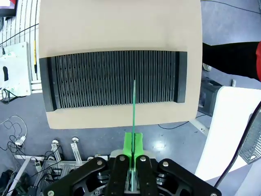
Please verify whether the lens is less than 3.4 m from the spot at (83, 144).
yep

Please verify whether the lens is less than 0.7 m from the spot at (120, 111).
yep

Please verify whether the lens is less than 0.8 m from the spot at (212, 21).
nope

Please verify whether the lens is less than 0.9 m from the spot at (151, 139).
nope

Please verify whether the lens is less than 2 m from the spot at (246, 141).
yep

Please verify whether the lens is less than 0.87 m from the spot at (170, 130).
nope

